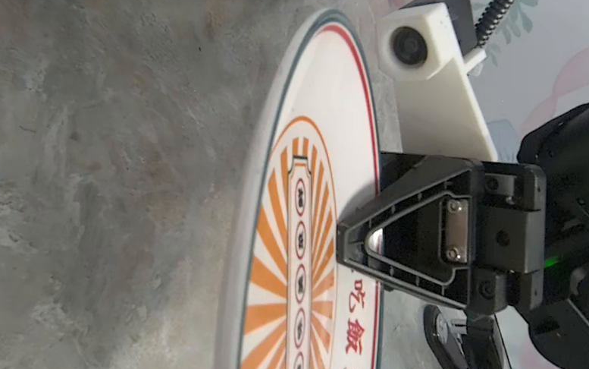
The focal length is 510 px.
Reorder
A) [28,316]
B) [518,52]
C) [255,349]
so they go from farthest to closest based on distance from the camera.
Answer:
[518,52] → [28,316] → [255,349]

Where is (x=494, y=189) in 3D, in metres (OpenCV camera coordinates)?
(0.095, 0.000, 0.265)

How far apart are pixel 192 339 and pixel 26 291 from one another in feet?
0.339

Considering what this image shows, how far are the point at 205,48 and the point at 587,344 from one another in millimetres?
282

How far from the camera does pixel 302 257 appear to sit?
0.169 metres

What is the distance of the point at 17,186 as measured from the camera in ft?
0.684

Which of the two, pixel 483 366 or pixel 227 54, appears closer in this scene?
pixel 227 54

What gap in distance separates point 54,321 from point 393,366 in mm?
348

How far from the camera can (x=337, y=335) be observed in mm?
217

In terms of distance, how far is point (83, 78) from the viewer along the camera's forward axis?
0.243 m

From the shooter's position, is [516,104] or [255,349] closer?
[255,349]

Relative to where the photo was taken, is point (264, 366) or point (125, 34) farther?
point (125, 34)

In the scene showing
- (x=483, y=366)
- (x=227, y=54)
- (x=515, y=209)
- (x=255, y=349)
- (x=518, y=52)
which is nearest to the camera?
(x=255, y=349)

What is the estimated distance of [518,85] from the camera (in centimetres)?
67.5

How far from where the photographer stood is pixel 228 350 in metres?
0.089

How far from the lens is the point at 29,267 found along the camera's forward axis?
0.688 feet

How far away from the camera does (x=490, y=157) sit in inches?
10.97

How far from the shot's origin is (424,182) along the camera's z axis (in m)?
0.250

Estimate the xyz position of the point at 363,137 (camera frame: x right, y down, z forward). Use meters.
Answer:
(0.028, -0.020, 0.224)

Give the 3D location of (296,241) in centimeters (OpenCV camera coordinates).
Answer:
(-0.1, 1.6, 15.9)

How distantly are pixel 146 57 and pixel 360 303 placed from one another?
0.169 m

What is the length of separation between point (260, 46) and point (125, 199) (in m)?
0.177

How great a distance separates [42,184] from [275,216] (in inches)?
5.37
